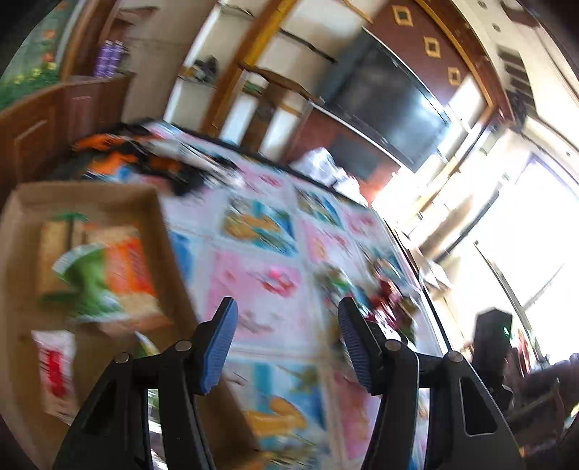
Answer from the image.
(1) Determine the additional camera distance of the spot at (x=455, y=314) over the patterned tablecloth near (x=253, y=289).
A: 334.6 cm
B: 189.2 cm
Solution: B
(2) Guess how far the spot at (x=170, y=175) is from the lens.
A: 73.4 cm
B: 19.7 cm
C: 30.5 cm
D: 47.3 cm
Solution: C
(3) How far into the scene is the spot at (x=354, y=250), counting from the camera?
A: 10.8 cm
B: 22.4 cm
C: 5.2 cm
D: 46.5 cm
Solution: D
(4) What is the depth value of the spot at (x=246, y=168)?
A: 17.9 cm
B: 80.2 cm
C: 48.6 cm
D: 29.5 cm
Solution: C
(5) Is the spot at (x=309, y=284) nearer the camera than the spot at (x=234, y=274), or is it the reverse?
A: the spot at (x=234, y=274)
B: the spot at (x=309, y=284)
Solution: A
